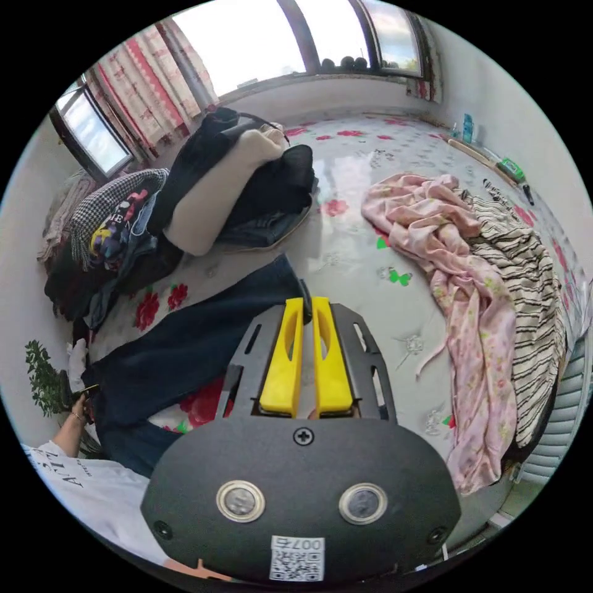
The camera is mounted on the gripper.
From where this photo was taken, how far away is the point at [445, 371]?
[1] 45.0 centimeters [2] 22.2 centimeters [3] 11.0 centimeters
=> [2]
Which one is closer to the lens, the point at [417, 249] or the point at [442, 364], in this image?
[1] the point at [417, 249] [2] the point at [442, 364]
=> [2]
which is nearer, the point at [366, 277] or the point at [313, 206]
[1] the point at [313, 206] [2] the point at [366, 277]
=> [2]
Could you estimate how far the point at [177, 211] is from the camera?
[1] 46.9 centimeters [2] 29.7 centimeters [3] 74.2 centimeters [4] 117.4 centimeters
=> [2]
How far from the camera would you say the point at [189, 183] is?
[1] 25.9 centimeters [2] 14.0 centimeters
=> [1]
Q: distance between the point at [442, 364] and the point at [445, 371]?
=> 1.5 centimeters
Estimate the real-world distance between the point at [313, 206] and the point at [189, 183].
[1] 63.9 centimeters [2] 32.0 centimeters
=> [2]
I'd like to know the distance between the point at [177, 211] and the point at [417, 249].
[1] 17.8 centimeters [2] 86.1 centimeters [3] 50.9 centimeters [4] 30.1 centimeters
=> [3]
